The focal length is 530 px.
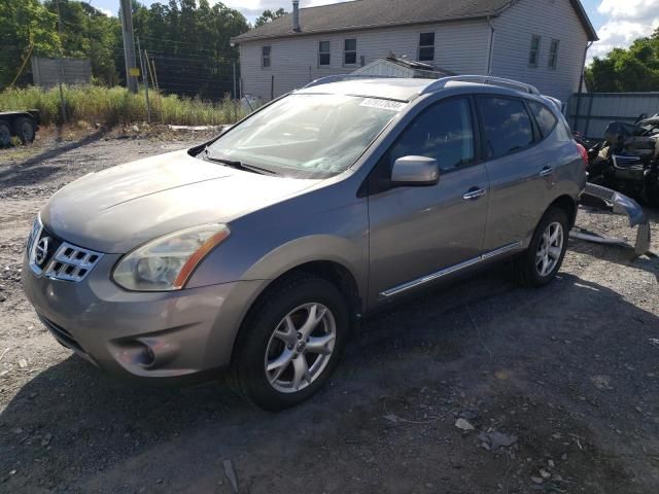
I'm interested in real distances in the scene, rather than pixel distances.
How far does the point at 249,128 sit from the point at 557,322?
291cm

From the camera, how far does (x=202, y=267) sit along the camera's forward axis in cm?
248

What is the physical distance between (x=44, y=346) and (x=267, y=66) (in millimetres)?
29648

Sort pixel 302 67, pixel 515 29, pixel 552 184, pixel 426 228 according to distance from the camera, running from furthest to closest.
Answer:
pixel 302 67
pixel 515 29
pixel 552 184
pixel 426 228

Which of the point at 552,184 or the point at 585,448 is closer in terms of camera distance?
the point at 585,448

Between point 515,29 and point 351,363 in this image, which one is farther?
point 515,29

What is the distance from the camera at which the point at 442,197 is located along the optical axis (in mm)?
3561

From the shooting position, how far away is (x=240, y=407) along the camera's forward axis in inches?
120

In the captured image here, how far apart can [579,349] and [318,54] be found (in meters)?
26.3

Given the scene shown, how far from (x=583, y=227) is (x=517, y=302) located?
128 inches

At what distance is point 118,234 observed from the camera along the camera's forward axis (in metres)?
2.58

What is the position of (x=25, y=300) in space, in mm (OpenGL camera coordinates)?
(-2379, -415, -4152)

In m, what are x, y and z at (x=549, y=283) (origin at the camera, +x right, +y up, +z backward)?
(2.12, -0.35, -5.12)

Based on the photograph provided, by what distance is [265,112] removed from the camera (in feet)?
14.0

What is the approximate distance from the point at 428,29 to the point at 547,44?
590 centimetres

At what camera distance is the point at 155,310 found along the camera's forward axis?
2412 mm

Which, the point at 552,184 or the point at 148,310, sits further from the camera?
the point at 552,184

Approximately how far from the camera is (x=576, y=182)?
496 cm

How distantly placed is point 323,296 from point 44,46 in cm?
4599

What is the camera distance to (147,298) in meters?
2.42

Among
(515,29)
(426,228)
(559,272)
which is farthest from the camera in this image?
(515,29)

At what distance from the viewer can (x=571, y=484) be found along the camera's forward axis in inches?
101

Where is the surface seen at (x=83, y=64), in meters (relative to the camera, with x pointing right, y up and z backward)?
(-12.80, 9.52, -27.67)
